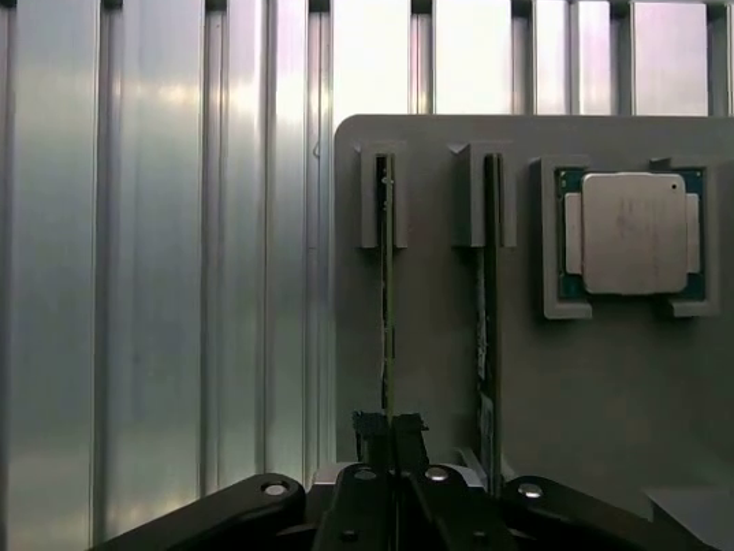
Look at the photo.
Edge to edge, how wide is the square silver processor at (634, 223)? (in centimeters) It measures about 3.9 centimeters.
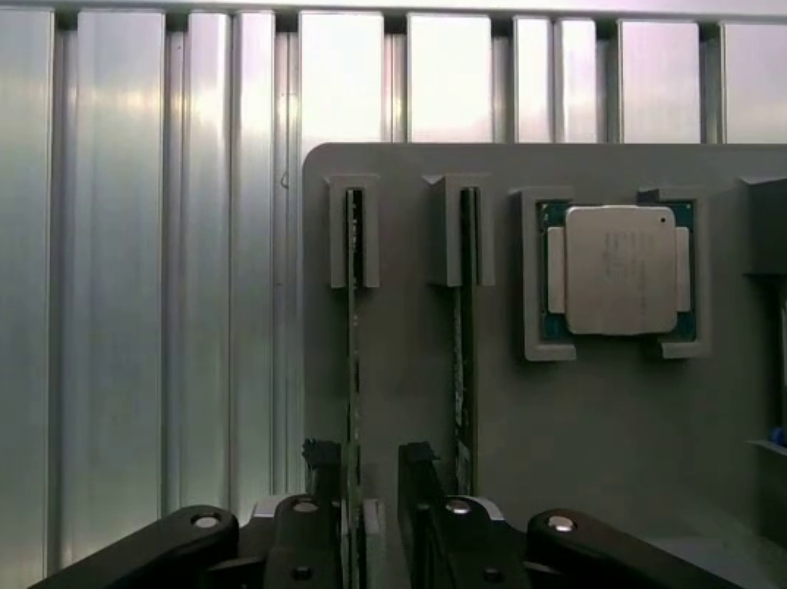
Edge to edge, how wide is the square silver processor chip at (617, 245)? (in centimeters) It measures about 3.8 centimeters.
